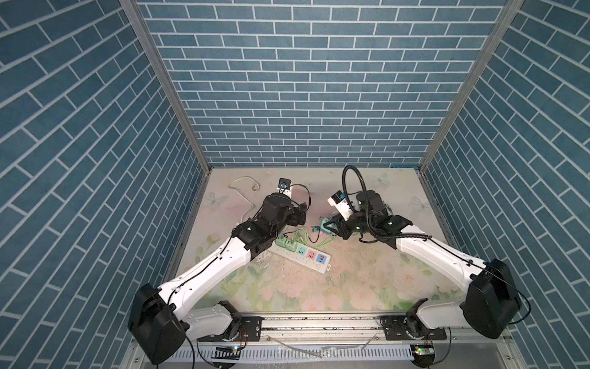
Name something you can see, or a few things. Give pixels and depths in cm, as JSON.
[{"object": "white power strip cord", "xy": [257, 185], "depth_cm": 113.7}]
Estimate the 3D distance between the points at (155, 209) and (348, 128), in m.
0.884
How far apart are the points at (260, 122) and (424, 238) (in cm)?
83.9
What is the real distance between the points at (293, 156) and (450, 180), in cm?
77.4
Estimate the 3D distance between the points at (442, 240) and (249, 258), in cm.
85.3
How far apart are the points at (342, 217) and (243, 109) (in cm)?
66.2
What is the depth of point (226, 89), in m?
0.944
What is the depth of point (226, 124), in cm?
106.8
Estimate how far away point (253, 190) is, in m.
1.129
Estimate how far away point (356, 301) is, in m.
0.817
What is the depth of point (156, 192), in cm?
85.9
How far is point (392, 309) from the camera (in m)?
0.800
